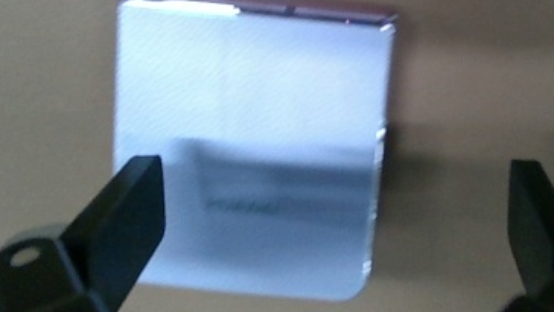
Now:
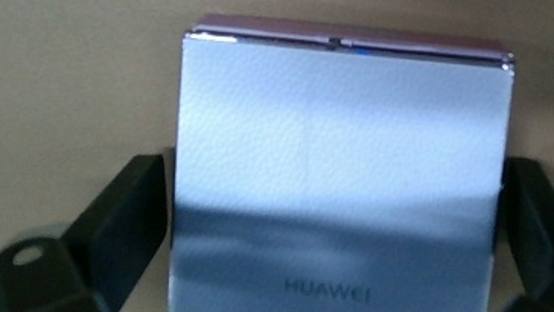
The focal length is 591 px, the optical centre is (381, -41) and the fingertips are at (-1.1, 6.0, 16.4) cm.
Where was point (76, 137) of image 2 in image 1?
[35, 87]
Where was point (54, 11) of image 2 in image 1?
out of view
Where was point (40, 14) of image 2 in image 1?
out of view
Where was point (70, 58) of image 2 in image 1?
[26, 20]
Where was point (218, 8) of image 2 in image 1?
out of view
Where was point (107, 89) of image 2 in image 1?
[59, 46]
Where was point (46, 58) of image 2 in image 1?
[5, 21]
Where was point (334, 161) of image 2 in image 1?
[247, 104]
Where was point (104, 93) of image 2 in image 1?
[57, 50]
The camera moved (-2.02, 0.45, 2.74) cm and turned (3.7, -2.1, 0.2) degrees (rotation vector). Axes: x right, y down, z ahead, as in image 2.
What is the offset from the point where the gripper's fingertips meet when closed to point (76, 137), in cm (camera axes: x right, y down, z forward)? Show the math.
Same point in image 1: (35, 87)
Lens distortion: small, but the shift is too small to rely on once the turn is undone
Estimated depth ≈ 15.5 cm
Right of the camera = (x - centre x) × depth / focal length = (76 - 381) × 15.5 / 591 = -8.0 cm
Down from the camera = (y - centre y) × depth / focal length = (137 - (-41)) × 15.5 / 591 = 4.7 cm
Offset = (right, down, depth) - fingertips = (-8.0, 4.7, 15.5) - (-1.1, 6.0, 16.4) = (-6.9, -1.3, -0.9) cm
Would closing now pinch that exact spot? no
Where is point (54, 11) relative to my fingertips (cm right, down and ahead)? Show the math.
Same point in image 1: out of view, so can't triangulate
Estimated depth ≈ 15.2 cm
Right of the camera = (x - centre x) × depth / focal length = (54 - 381) × 15.2 / 591 = -8.4 cm
Down from the camera = (y - centre y) × depth / focal length = (11 - (-41)) × 15.2 / 591 = 1.3 cm
Offset = (right, down, depth) - fingertips = (-8.4, 1.3, 15.2) - (-1.1, 6.0, 16.4) = (-7.3, -4.7, -1.2) cm
Would closing now pinch that exact spot? no
